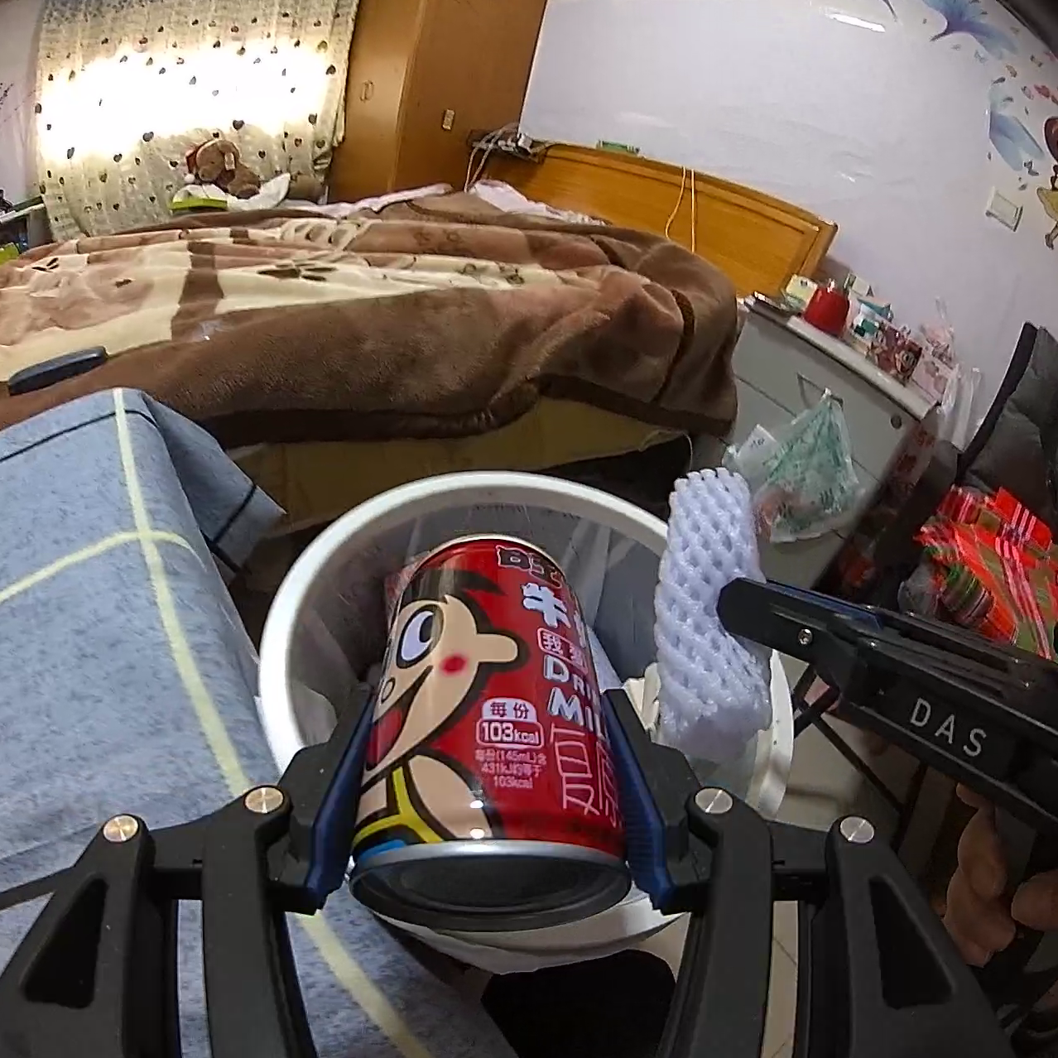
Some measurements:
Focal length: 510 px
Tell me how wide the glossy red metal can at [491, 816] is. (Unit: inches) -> 1.7 in
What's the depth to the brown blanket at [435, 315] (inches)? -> 23.5 in
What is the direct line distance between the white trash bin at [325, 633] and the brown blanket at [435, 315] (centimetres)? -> 50.9 cm
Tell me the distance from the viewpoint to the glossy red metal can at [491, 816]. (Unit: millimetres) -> 70 mm
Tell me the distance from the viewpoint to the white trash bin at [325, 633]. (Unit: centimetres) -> 23.7 cm
